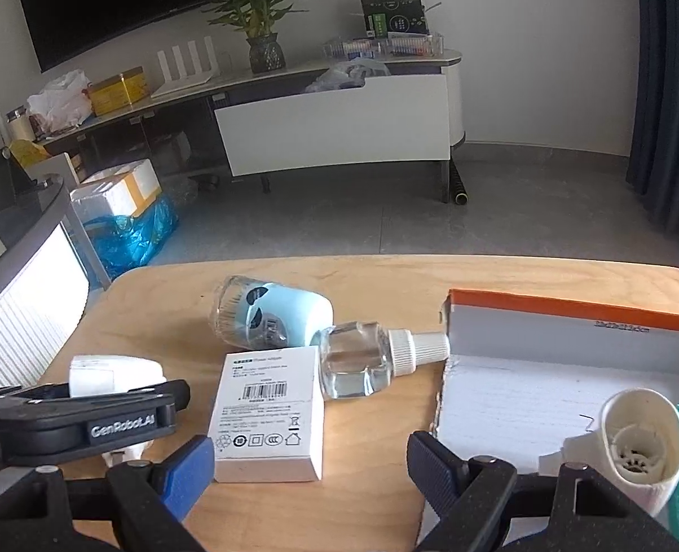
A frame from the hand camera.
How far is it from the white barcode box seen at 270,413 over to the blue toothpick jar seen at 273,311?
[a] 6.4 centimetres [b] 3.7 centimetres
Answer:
[a] 6.4 centimetres
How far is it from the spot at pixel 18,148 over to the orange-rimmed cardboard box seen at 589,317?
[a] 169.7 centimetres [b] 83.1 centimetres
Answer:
[a] 169.7 centimetres
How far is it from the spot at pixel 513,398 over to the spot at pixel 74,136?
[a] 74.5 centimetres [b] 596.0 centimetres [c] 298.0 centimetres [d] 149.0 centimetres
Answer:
[d] 149.0 centimetres
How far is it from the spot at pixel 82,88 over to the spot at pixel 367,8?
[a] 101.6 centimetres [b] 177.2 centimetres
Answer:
[a] 101.6 centimetres
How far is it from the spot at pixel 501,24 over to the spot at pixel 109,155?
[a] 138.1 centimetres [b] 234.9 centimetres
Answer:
[a] 138.1 centimetres
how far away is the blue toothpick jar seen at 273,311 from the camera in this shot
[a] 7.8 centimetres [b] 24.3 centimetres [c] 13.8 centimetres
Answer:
[b] 24.3 centimetres
